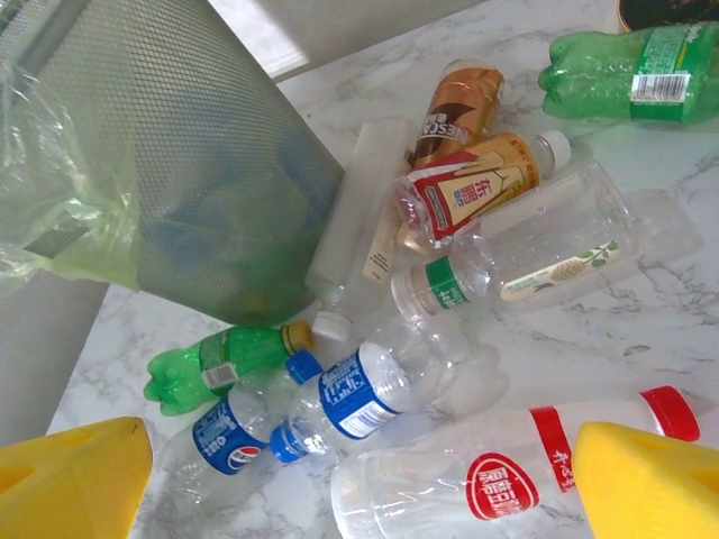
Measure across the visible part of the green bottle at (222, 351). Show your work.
True span ≈ 4.8 cm
Opposite edges: (216, 334), (235, 382)
Span in pixels = √((235 − 216)² + (382 − 334)²) = 52 px
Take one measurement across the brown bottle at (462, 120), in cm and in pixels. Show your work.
True span ≈ 5.1 cm
Opposite edges: (429, 108), (486, 129)
Span in pixels = √((486 − 429)² + (129 − 108)²) = 61 px
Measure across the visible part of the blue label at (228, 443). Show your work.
True span ≈ 5.3 cm
Opposite edges: (204, 414), (245, 463)
Span in pixels = √((245 − 204)² + (463 − 414)²) = 64 px
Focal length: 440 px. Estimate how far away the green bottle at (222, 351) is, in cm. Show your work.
Distance from the camera = focal length × true span ÷ span in pixels = 440 × 4.8 ÷ 52 = 40.6 cm
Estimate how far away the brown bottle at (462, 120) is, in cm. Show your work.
Distance from the camera = focal length × true span ÷ span in pixels = 440 × 5.1 ÷ 61 = 36.8 cm
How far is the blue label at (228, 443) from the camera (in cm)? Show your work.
Distance from the camera = focal length × true span ÷ span in pixels = 440 × 5.3 ÷ 64 = 36.4 cm
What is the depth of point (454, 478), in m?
0.25
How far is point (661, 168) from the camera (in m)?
0.31
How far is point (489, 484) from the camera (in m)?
0.24
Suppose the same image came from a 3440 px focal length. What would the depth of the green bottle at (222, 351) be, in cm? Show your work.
Distance from the camera = focal length × true span ÷ span in pixels = 3440 × 4.8 ÷ 52 = 317.5 cm
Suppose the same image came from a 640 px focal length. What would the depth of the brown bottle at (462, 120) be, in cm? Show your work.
Distance from the camera = focal length × true span ÷ span in pixels = 640 × 5.1 ÷ 61 = 53.5 cm
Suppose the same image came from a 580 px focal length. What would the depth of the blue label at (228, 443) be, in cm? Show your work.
Distance from the camera = focal length × true span ÷ span in pixels = 580 × 5.3 ÷ 64 = 48.0 cm
